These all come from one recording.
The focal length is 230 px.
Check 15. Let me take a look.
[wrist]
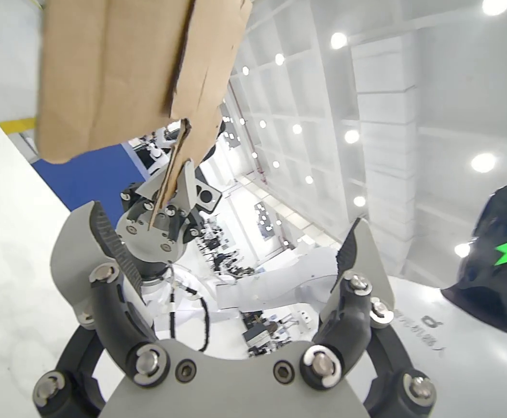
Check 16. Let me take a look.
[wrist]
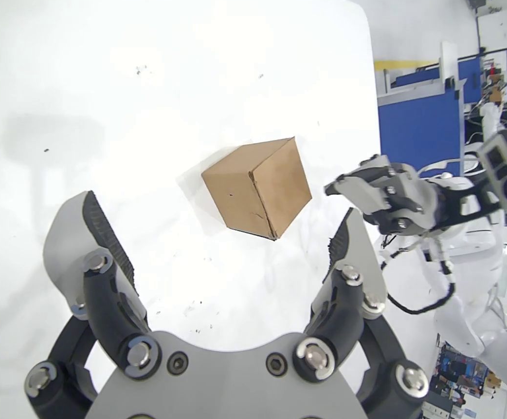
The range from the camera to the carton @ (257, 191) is 0.7 feet.
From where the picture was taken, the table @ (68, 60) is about 0.5 feet away.
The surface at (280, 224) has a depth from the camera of 0.8 feet.
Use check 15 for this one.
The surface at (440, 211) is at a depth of 17.9 feet.
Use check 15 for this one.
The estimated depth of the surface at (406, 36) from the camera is 15.0 feet.
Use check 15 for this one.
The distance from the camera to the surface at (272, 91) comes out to 24.6 feet.
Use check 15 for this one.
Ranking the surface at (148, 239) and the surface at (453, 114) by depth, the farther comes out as the surface at (453, 114).
